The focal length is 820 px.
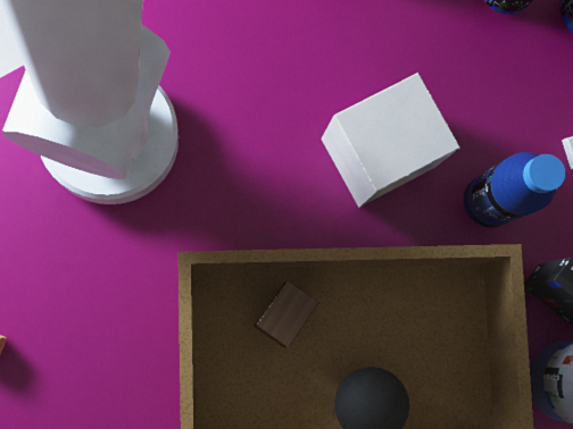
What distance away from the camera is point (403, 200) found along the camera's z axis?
80.0 cm

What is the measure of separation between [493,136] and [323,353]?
273 mm

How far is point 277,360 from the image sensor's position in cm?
76.4

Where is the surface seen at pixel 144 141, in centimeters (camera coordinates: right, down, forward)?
(-12.7, -6.6, 74.3)

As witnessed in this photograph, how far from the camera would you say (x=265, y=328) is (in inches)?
28.06

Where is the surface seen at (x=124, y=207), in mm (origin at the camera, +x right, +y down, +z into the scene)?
(-153, -7, 775)

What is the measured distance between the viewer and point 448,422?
76.9cm

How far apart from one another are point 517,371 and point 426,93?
25.4 cm

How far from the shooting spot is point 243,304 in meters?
0.769

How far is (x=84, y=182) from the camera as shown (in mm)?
741

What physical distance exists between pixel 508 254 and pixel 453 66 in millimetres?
211

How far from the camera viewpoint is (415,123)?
72.3 cm

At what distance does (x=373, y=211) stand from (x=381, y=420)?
203mm

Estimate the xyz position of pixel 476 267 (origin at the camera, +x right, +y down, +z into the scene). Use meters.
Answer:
(0.183, 0.051, 0.794)

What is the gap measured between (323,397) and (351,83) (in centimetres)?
30.5

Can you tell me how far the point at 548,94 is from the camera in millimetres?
830

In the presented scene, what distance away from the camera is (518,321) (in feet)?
2.349

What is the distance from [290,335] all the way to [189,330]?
89mm
